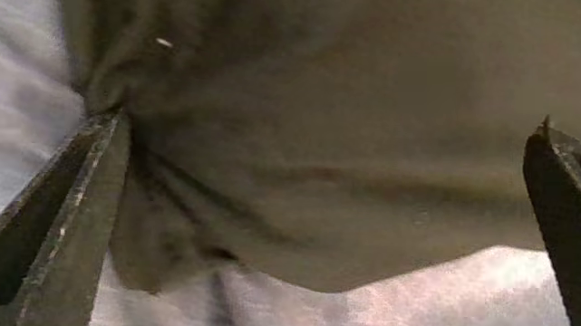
Query: Tell me which of point (321, 324) and point (169, 112) sits nearer to the lens.
Result: Point (169, 112).
Query: If you stretched a string from point (169, 112) straight to the garment seen at (382, 5), how long would it be? Report lengths in inches.
Result: 1.9 inches.
Query: How far off is point (223, 151) from point (275, 278)? Report lengths in inches.
Result: 1.4 inches.
Query: Need the farther of point (479, 266) and point (275, 278) from the camera.
Result: Point (479, 266).
